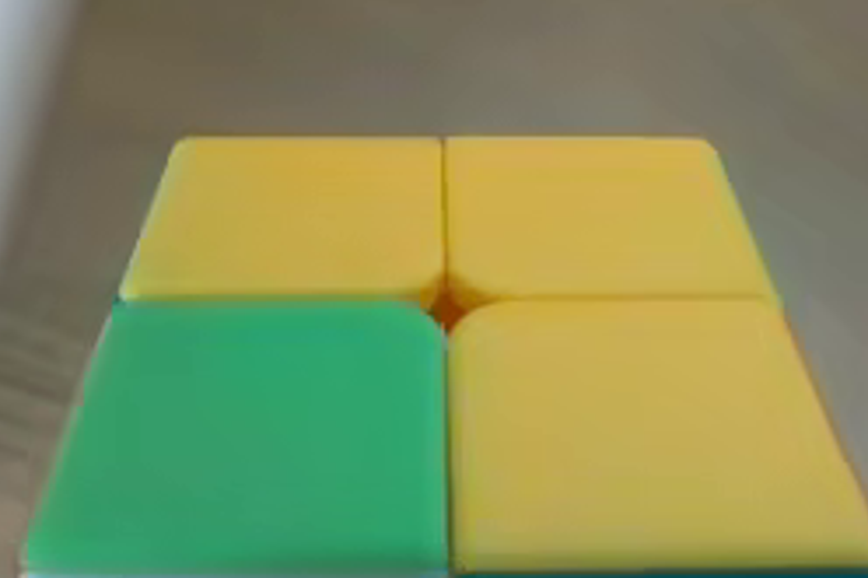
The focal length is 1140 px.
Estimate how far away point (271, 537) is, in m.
0.065
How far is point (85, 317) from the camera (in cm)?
28.4
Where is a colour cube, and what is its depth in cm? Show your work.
Location: (463, 569)
Edge pixels: (50, 481), (855, 481)
Apparent span = 855 - 50 = 805 px
True span: about 4.9 cm
Distance from the camera = focal length * true span / apparent span = 1140 * 4.9 / 805 = 6.9 cm
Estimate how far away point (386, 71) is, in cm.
27.4
